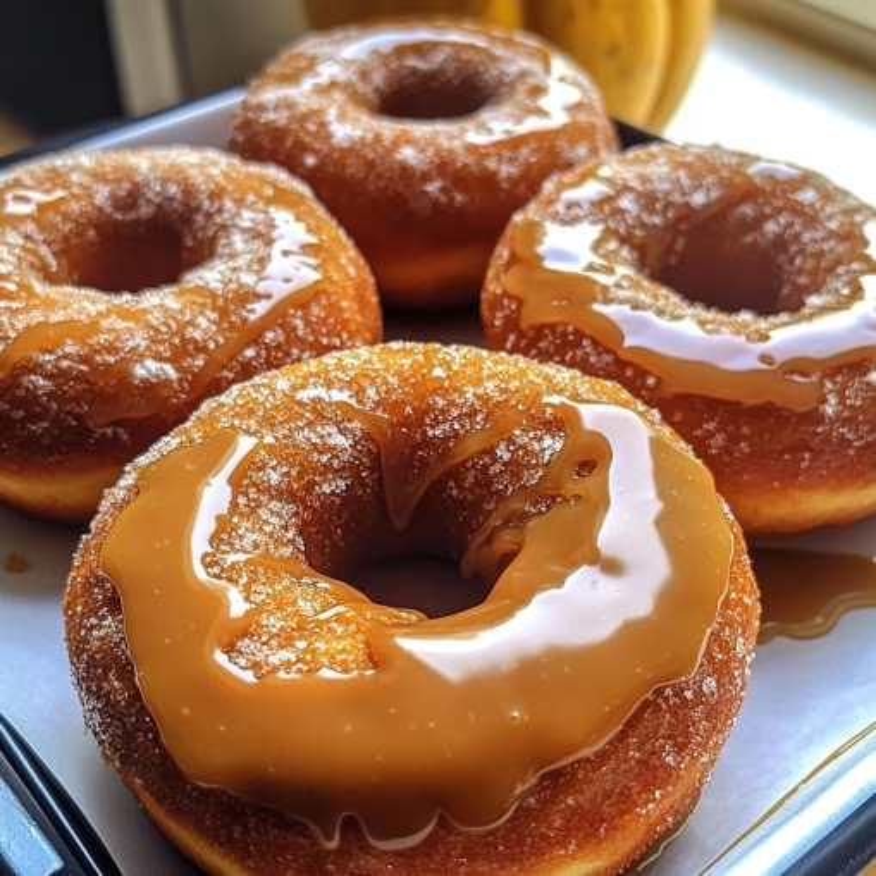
**Determine the additional camera distance of the surface at 2,505 over the caramel glaze @ 441,677.**
0.066m

**What's the straight distance from the surface at 403,424 over to the caramel glaze @ 441,677?**
0.053m

**Which has more distance from the camera: the donut @ 424,140 or the surface at 773,673?**
the donut @ 424,140

